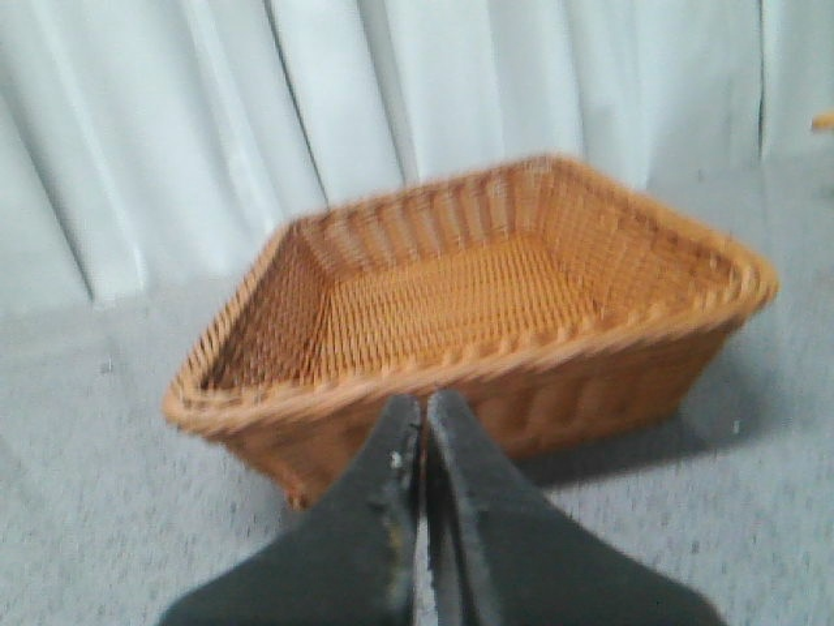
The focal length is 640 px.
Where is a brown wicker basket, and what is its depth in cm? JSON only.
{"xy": [531, 286], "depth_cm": 43.5}
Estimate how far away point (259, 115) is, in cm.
63.2
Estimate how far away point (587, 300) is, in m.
0.39
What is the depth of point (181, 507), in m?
0.30
